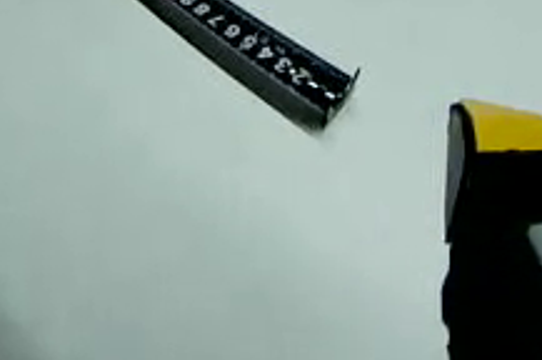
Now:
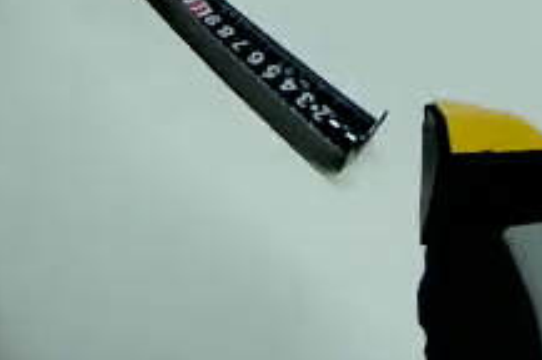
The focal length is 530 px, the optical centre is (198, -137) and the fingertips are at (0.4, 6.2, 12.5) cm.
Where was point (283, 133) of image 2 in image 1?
[264, 97]
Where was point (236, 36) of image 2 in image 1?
[211, 12]
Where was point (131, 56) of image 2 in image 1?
[110, 41]
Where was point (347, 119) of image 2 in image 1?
[324, 79]
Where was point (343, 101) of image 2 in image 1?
[319, 63]
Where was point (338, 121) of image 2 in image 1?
[316, 82]
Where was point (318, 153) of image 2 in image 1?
[300, 112]
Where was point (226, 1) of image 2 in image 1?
out of view
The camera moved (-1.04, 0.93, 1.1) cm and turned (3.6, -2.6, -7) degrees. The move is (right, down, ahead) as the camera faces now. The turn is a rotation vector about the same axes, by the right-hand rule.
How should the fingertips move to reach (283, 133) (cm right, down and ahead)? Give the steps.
Same point in image 1: (264, 97)
Lens distortion: too large to triangulate
Depth: about 19.9 cm
Right of the camera: about 3.5 cm
Down from the camera: about 11.3 cm
From the fingertips = (right, down, depth) - fingertips = (3.5, 11.3, 19.9) - (0.4, 6.2, 12.5) = (3.1, 5.1, 7.4) cm
Between the fingers? no
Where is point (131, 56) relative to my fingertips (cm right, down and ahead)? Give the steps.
Same point in image 1: (110, 41)
Lens distortion: too large to triangulate
Depth: about 23.4 cm
Right of the camera: about -3.2 cm
Down from the camera: about 9.0 cm
From the fingertips = (right, down, depth) - fingertips = (-3.2, 9.0, 23.4) - (0.4, 6.2, 12.5) = (-3.6, 2.8, 10.9) cm
Between the fingers? no
